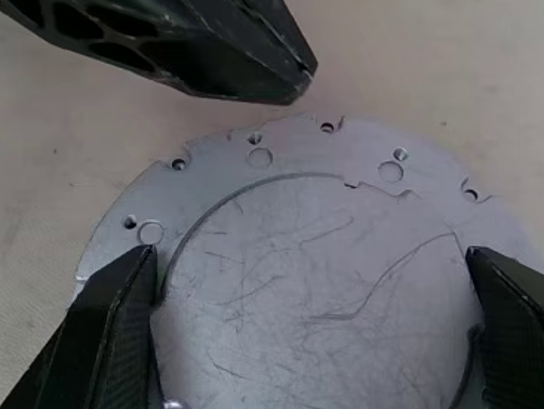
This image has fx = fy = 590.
Prompt: What's the range from the camera to pixel <344, 171>? Report lengths in cm.
Response: 11 cm

Prompt: What's the camera's distance to the motor housing at <322, 360>? Report lengths in cm.
Response: 9 cm

Prompt: Find the depth of the wider flange at <270, 145>. Report lengths in cm.
Response: 11 cm

